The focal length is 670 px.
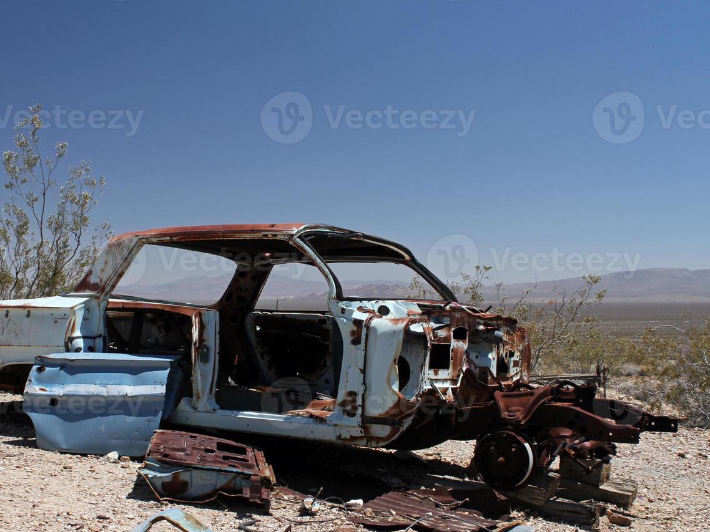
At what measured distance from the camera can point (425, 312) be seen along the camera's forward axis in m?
4.79

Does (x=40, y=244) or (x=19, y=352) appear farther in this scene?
(x=40, y=244)

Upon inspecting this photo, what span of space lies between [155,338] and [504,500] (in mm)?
3526

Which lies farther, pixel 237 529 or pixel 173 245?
pixel 173 245

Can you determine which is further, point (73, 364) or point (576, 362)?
point (576, 362)

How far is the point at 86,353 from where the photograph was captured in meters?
5.47

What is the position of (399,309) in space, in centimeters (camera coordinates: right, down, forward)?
(32, 32, 481)

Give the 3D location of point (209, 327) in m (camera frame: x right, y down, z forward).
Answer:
(-1.16, 0.49, 5.26)

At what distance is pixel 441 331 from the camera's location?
15.8ft

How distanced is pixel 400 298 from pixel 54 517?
2877mm

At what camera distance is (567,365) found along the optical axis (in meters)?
14.4

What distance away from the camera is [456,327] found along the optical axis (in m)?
4.94

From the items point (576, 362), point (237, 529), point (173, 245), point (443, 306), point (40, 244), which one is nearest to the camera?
point (237, 529)

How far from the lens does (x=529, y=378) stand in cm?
616

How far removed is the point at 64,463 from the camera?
4813 mm

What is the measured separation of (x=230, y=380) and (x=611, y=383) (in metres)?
8.02

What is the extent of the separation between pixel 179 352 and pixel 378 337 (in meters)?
2.27

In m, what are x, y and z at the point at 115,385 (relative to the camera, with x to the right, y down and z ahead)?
(-1.90, 0.95, 5.18)

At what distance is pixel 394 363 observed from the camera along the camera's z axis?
15.3ft

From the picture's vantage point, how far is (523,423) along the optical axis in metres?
4.82

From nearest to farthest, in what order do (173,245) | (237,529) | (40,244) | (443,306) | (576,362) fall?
(237,529) < (443,306) < (173,245) < (40,244) < (576,362)

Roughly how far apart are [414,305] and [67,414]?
285 cm

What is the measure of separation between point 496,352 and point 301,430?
5.51 feet
